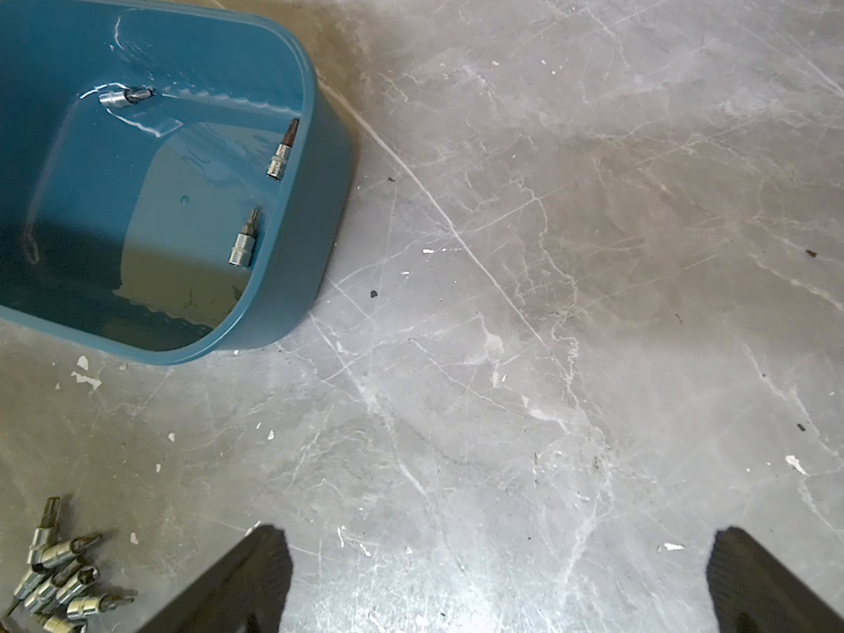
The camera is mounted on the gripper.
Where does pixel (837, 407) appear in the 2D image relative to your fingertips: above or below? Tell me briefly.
In the 2D image, pixel (837, 407) is above the fingertips.

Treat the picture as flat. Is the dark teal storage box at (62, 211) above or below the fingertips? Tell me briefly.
In the picture, the dark teal storage box at (62, 211) is above the fingertips.

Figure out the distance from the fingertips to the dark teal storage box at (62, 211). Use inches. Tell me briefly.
About 14.7 in from the dark teal storage box.

